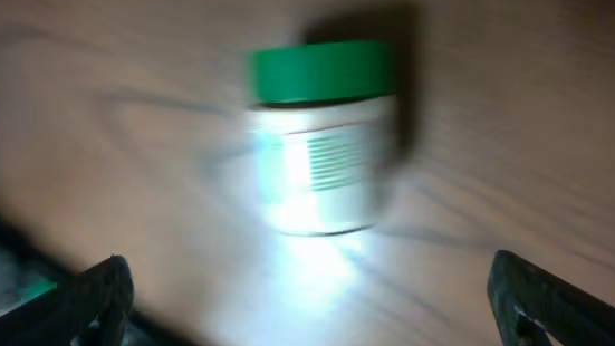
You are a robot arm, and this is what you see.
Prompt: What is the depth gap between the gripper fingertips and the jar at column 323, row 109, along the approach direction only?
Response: ~77 millimetres

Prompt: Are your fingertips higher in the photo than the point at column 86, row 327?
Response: yes

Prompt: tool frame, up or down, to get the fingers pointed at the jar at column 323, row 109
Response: up

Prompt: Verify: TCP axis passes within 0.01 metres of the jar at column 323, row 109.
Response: no

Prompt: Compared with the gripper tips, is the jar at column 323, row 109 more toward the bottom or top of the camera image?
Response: top

